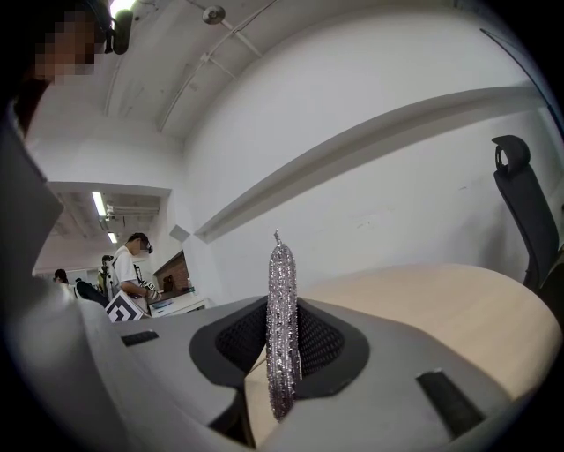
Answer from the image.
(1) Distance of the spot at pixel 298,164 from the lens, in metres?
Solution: About 0.773 m
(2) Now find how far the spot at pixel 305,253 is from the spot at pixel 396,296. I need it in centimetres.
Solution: About 58.6 cm
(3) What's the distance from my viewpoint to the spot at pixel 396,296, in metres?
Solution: About 0.339 m
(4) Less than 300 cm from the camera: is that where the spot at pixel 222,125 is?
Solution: Yes
